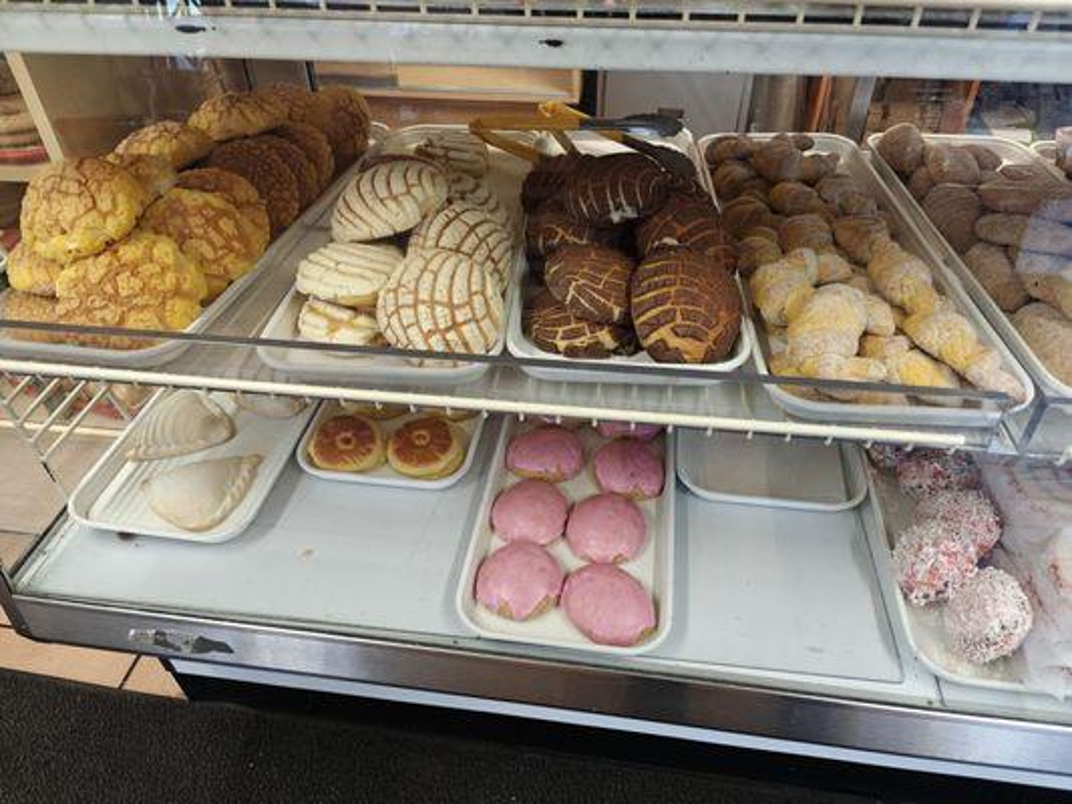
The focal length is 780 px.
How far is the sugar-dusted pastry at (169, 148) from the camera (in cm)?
121.2
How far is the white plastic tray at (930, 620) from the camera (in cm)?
105.3
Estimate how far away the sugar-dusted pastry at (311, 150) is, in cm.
132.2
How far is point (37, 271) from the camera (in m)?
1.002
